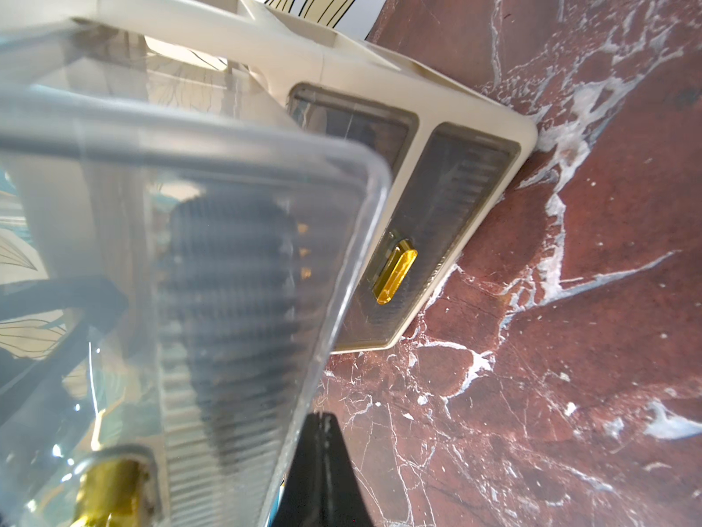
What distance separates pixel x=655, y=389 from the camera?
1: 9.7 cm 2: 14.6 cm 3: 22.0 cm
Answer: 2
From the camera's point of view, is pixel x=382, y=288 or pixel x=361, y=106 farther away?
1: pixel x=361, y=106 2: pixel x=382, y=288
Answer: 2
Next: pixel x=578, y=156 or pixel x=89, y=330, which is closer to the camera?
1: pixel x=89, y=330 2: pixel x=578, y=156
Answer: 1
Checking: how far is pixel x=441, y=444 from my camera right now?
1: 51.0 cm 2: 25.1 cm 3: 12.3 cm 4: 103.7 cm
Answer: 2
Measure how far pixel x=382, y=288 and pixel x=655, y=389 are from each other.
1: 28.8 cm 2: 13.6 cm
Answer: 2
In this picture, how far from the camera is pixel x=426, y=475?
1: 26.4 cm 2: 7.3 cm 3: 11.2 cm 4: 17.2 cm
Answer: 1
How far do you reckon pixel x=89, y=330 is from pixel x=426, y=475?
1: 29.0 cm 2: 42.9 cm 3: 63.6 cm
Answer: 1
